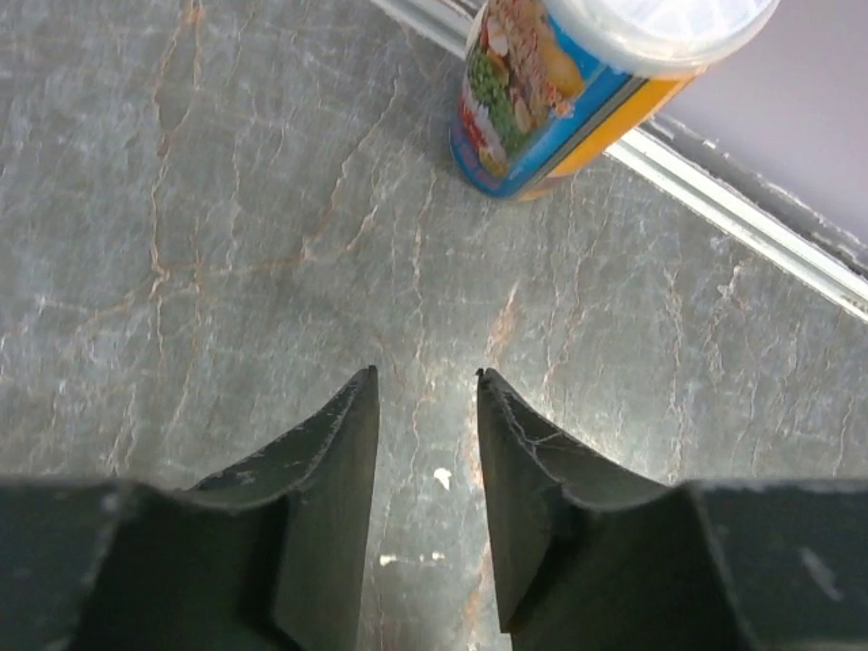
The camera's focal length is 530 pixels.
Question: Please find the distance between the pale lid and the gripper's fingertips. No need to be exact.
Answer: Approx. 10 cm.

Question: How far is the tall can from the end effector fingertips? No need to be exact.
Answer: Approx. 9 cm.

